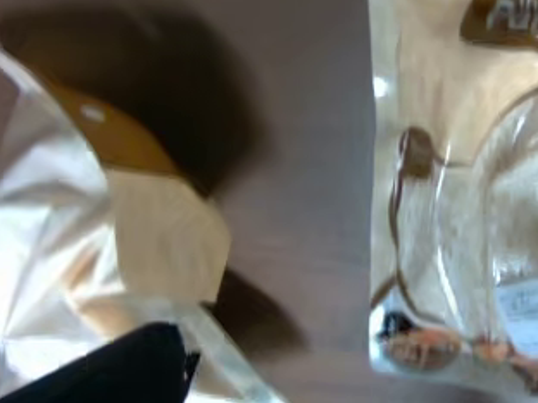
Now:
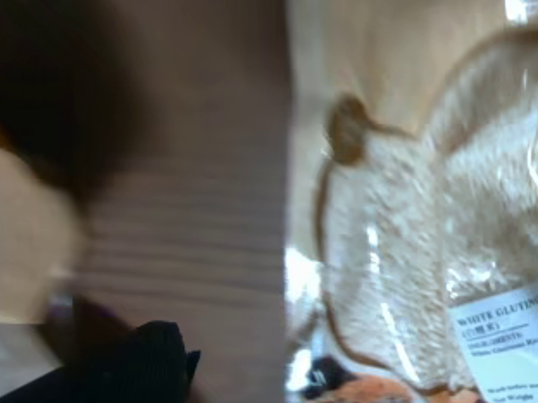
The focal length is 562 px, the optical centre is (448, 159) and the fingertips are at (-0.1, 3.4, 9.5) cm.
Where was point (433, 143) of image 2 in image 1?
[483, 166]
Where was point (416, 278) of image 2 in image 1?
[468, 264]
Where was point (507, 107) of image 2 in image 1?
out of view
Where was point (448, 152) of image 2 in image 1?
[494, 173]
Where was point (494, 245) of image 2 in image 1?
[527, 242]
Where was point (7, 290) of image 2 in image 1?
[198, 280]
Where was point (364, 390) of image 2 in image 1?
[426, 337]
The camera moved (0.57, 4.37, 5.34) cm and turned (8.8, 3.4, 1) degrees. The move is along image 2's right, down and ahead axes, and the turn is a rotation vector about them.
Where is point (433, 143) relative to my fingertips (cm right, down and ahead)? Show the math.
Same point in image 1: (483, 166)
Lens distortion: small
Corrected for the turn = (483, 166) rotated by (-8.8, -3.4, -1) degrees = (451, 253)
Shift in y = 253 - 143 = 110 px
Pixels from centre = 253 - 159 = 94 px
Depth = (focal length · move down - pixels from centre · move ahead) / shift = (562 · 4.37 - 94 · 5.34) / 110 = (2455.94 - 501.96) / 110 = 1953.98 / 110 = 17.8 cm
Right of the camera = (x - centre x) · depth / focal length = (433 - 448) · 17.8 / 562 = -0.5 cm
Down from the camera = (y - centre y) · depth / focal length = (143 - 159) · 17.8 / 562 = -0.5 cm
From the fingertips = (right, down, depth) - fingertips = (-0.5, -0.5, 17.8) - (-0.1, 3.4, 9.5) = (-0.4, -3.9, 8.3) cm
Between the fingers? no
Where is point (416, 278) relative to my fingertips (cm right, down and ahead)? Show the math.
Same point in image 1: (468, 264)
Lens distortion: small
Corrected for the turn = (468, 264) rotated by (-8.8, -3.4, -1) degrees = (437, 357)
Shift in y = 357 - 278 = 79 px
Pixels from centre = 357 - 159 = 198 px
Depth = (focal length · move down - pixels from centre · move ahead) / shift = (562 · 4.37 - 198 · 5.34) / 79 = (2455.94 - 1057.32) / 79 = 1398.62 / 79 = 17.7 cm
Right of the camera = (x - centre x) · depth / focal length = (416 - 448) · 17.7 / 562 = -1.0 cm
Down from the camera = (y - centre y) · depth / focal length = (278 - 159) · 17.7 / 562 = 3.7 cm
From the fingertips = (right, down, depth) - fingertips = (-1.0, 3.7, 17.7) - (-0.1, 3.4, 9.5) = (-0.9, 0.3, 8.2) cm
Between the fingers? no
